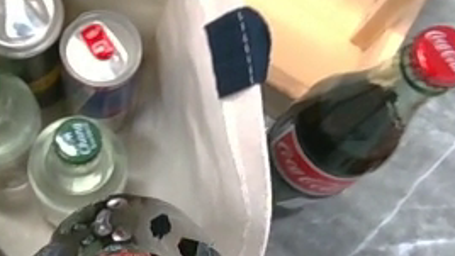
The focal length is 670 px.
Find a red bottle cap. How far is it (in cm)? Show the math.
Location: (440, 58)
Opposite edges: (441, 26), (441, 87)
Size in pixels = 87 - 26 = 61 px
True size: about 2.6 cm
Depth = focal length * true size / size in pixels = 670 * 2.6 / 61 = 28.6 cm
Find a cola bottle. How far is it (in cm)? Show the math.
Location: (335, 138)
Opposite edges: (340, 75), (391, 153)
Size in pixels = sqrt((391 - 340)^2 + (153 - 75)^2) = 93 px
True size: about 5.1 cm
Depth = focal length * true size / size in pixels = 670 * 5.1 / 93 = 36.7 cm
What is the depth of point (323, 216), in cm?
55.6
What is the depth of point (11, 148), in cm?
42.8
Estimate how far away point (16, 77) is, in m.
0.431
